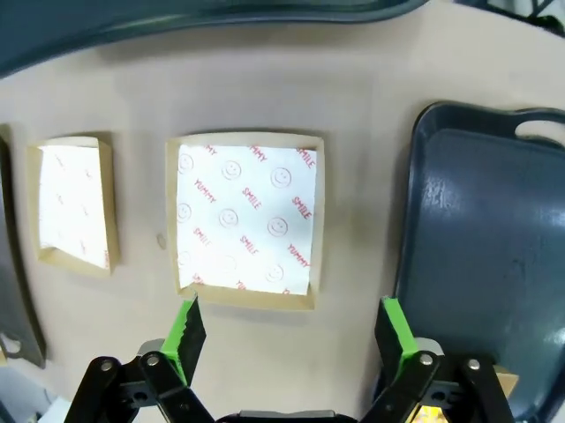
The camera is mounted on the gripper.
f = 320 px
how wide the empty box @ [242, 216] is, in inches?
Measured across, the empty box @ [242, 216] comes to 5.5 in.
